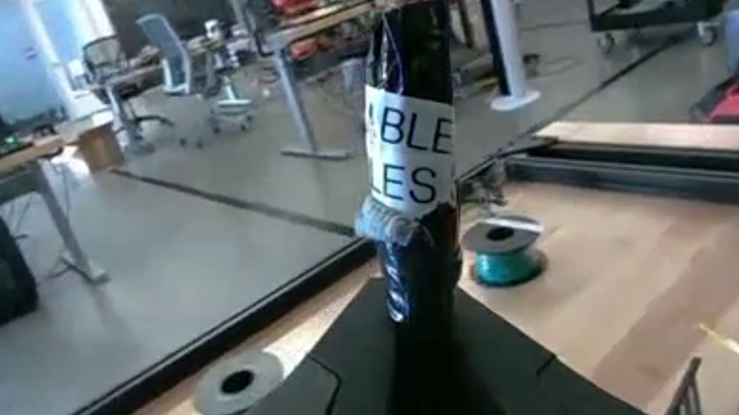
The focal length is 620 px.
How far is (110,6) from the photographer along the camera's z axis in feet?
14.38

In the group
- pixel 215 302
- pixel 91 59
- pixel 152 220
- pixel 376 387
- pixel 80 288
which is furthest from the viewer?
pixel 91 59

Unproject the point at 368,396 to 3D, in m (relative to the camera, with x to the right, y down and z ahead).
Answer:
(0.000, 0.020, 0.065)

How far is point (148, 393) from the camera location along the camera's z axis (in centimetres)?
50.1

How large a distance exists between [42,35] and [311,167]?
2274mm

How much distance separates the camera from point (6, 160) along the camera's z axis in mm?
2626

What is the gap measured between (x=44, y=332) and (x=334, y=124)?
2.13m

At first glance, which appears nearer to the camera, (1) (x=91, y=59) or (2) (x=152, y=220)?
(2) (x=152, y=220)

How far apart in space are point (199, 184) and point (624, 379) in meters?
3.65

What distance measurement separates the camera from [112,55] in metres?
4.42

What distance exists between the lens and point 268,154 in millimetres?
3989

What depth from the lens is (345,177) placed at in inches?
125.31

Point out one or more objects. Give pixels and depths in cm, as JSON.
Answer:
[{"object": "upright black labelled stick", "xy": [408, 180], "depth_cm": 8.1}]

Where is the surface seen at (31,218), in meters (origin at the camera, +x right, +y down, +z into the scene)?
(-2.091, 0.070, 3.736)

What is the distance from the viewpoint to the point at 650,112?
2612mm

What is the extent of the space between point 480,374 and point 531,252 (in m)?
0.47

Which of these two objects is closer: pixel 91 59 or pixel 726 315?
pixel 726 315

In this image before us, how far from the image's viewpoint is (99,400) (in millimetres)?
493
